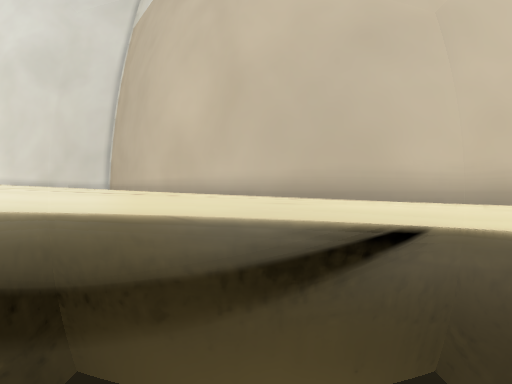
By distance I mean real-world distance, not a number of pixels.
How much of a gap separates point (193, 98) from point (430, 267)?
1.808 feet

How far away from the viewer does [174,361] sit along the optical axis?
0.067 m

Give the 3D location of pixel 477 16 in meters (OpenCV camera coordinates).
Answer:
(0.225, -0.178, 0.159)

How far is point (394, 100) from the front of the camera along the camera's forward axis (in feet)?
0.792

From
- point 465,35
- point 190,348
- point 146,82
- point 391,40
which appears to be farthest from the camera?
point 146,82

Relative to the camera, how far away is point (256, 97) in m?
0.403

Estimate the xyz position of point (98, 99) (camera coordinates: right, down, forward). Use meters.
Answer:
(-0.878, -0.516, 1.237)

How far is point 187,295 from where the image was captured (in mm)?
123

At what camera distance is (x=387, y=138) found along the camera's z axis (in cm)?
24.9

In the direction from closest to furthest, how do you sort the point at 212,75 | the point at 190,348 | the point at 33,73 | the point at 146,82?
1. the point at 190,348
2. the point at 212,75
3. the point at 146,82
4. the point at 33,73

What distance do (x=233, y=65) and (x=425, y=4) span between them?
1.131ft

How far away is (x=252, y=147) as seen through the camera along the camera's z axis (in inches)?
15.98

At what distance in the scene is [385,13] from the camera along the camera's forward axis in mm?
239

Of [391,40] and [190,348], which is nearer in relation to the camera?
[190,348]

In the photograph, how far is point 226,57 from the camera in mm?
474

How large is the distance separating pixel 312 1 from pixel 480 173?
0.325m

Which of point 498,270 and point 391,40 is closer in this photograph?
point 498,270

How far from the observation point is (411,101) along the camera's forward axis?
0.227m

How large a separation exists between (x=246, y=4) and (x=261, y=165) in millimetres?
339

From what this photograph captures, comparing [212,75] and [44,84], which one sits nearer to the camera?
[212,75]

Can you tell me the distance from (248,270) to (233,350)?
0.099 meters

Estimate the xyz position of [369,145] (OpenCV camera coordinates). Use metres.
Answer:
(0.122, -0.050, 0.265)

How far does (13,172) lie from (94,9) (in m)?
1.056
